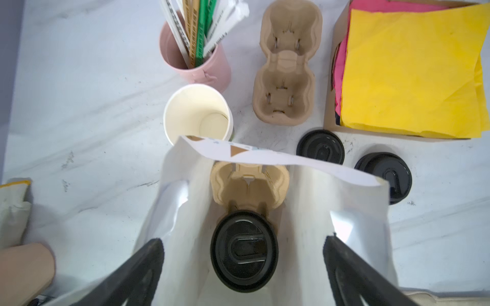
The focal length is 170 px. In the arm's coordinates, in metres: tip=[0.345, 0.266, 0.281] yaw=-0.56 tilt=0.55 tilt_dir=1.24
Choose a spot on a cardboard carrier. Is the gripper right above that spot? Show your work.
Cardboard carrier: at (249, 185)
Spot straight below the gripper: (256, 190)
Offset right in the picture: about -0.012 m
Offset up in the picture: about 0.006 m
Picture right, in the arm's axes = (cos(yaw), sin(yaw)) = (cos(-0.56), sin(-0.56)) = (0.847, -0.531)
Picture up, in the arm's axes = (-sin(yaw), cos(yaw)) = (0.531, 0.847)
Move = offset right * picture right + offset up * picture up = -0.012 * (0.847, -0.531) + 0.006 * (0.531, 0.847) = (-0.007, 0.011) m
Goal = tip + move = (0.345, 0.266) + (-0.007, 0.011) = (0.338, 0.277) m
Distance to move = sqrt((-0.007)^2 + 0.011^2) = 0.013 m
Lined up (within 0.02 m)? 0.013 < 0.02, so yes
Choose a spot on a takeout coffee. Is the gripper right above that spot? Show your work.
Takeout coffee: at (244, 249)
Spot straight below the gripper: (256, 190)
Offset right in the picture: about -0.012 m
Offset up in the picture: about -0.060 m
Picture right, in the arm's axes = (cos(yaw), sin(yaw)) = (cos(-0.56), sin(-0.56)) = (0.847, -0.531)
Picture up, in the arm's axes = (-sin(yaw), cos(yaw)) = (0.531, 0.847)
Move = offset right * picture right + offset up * picture up = -0.012 * (0.847, -0.531) + (-0.060) * (0.531, 0.847) = (-0.042, -0.044) m
Goal = tip + move = (0.345, 0.266) + (-0.042, -0.044) = (0.303, 0.222) m
Distance to move = sqrt((-0.042)^2 + (-0.044)^2) = 0.061 m
Lined up (within 0.02 m)? 0.061 >= 0.02, so no
